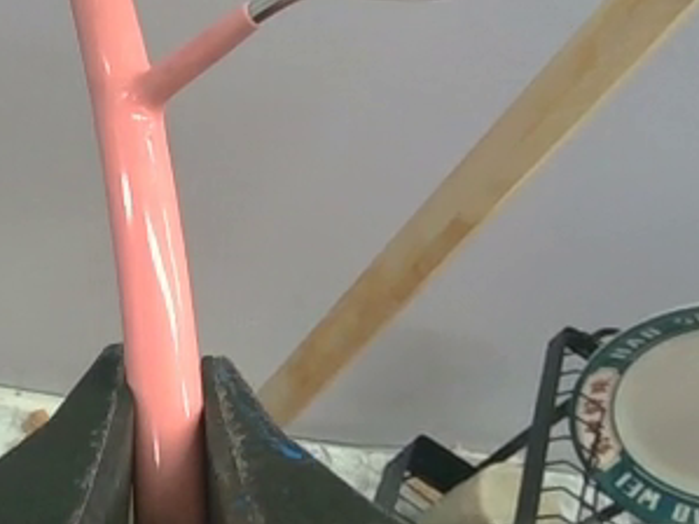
Q: Could you check which is nearer to the camera, the spot at pixel 620,181 or the spot at pixel 323,515?
A: spot at pixel 323,515
Q: distance camera the spot at pixel 127,263
(Unit: centimetres) Leave out the unit.
A: 12.0
Q: How far off is the spot at pixel 302,80 from whoever took this picture? (Unit: centimetres) Leave out the unit.
A: 56.0
Q: From the camera, how far is the spot at pixel 400,45? (Unit: centimetres) Leave out the unit.
A: 55.8
Q: So how far away from us is the spot at pixel 632,164 in this picture? (Unit: centimetres) Leave out the unit.
A: 68.0
